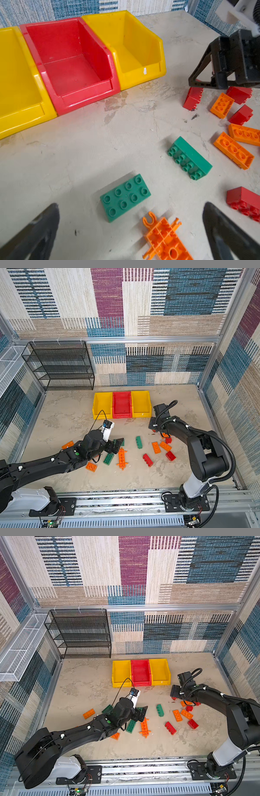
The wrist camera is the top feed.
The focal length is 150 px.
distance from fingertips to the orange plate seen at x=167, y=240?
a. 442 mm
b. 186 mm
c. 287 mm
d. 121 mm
d
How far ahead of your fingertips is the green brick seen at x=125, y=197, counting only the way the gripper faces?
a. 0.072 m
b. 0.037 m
a
